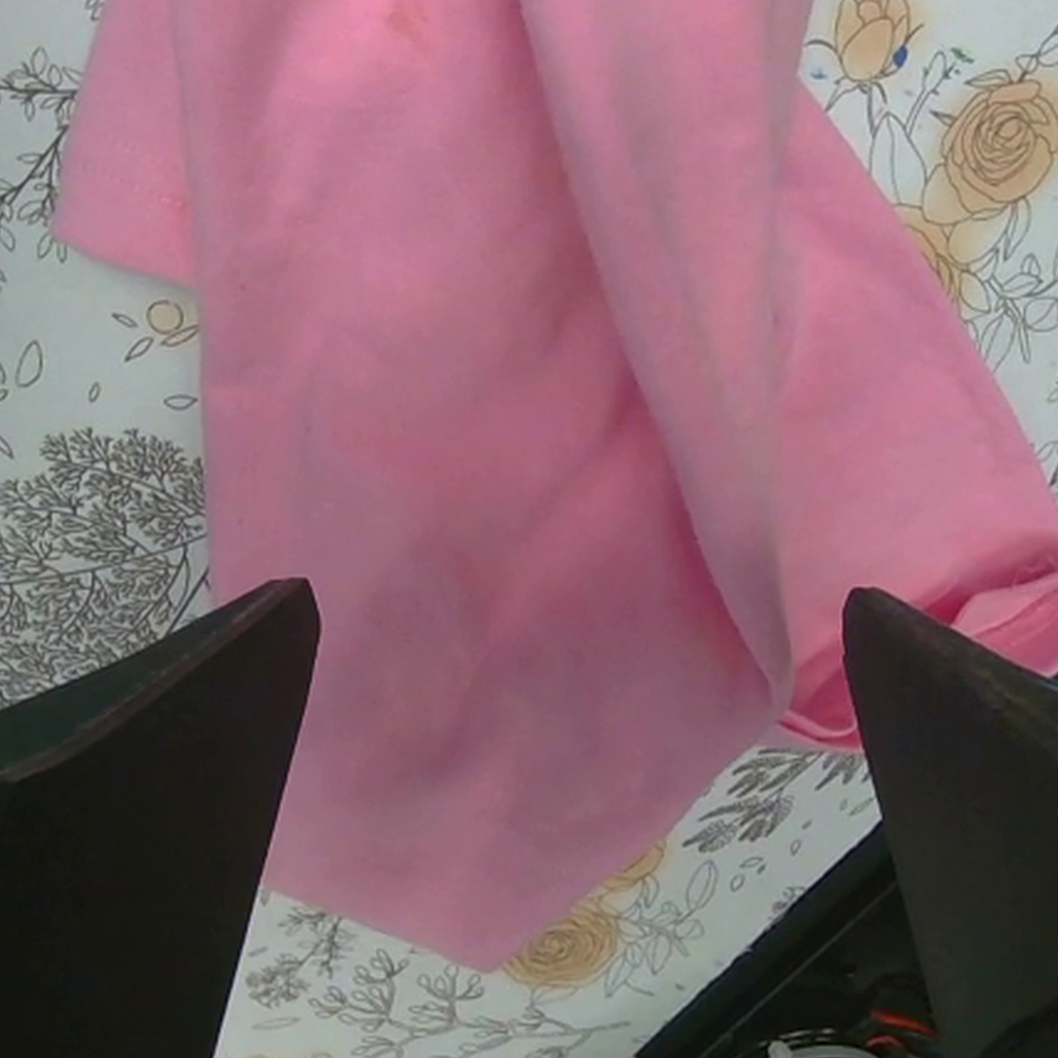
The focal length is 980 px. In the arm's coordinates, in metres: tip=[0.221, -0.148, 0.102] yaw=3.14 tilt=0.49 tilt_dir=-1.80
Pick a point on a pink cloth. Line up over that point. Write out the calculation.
Pink cloth: at (590, 375)
Going straight down, the gripper lands at: (544, 457)
Gap right in the image ~ 0.010 m
Gap up in the image ~ 0.018 m
Image right, in the arm's axes = (cos(yaw), sin(yaw)) = (cos(3.14), sin(3.14)) = (-1.000, 0.002)
Image up, in the arm's axes = (-sin(yaw), cos(yaw)) = (-0.002, -1.000)
Move = gap right * image right + gap up * image up = 0.010 * (-1.000, 0.002) + 0.018 * (-0.002, -1.000) = (-0.010, -0.018) m
New position = tip + move = (0.221, -0.148) + (-0.010, -0.018) = (0.211, -0.166) m
Distance to move = sqrt((-0.010)**2 + (-0.018)**2) = 0.021 m
Lined up to begin with (within 0.02 m)? 0.021 >= 0.02, so no
